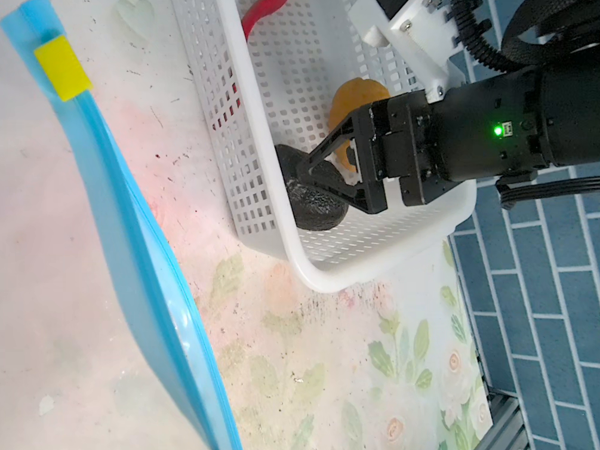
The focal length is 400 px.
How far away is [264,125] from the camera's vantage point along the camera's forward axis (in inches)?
10.36

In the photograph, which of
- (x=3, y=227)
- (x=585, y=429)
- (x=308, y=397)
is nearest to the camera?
(x=3, y=227)

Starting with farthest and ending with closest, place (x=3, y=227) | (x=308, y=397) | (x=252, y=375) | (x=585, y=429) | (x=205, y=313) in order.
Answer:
(x=585, y=429)
(x=308, y=397)
(x=252, y=375)
(x=205, y=313)
(x=3, y=227)

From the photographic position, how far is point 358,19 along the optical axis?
0.285 m

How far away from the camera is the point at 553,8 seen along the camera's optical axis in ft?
0.699

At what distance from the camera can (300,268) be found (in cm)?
26.8

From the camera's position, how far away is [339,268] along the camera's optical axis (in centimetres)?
29.4

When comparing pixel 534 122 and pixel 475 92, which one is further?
pixel 475 92

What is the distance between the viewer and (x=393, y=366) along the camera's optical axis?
498mm

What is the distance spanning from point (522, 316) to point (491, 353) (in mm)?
84

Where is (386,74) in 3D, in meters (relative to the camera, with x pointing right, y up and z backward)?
(0.083, 0.143, -0.451)

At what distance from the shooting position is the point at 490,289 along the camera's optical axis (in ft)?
2.234

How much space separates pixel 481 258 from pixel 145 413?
0.558 metres

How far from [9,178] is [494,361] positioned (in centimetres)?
71.8

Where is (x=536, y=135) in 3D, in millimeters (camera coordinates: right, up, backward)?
(116, 41, -236)

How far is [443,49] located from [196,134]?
19.3 centimetres

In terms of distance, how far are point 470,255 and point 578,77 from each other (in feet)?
1.626

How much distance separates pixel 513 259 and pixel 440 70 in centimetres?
44.3

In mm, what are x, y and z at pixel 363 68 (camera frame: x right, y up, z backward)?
(61, 155, -463)

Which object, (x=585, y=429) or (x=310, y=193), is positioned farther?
(x=585, y=429)

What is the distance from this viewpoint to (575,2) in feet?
0.689

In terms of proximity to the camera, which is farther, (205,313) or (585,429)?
(585,429)

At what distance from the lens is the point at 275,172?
0.265 meters
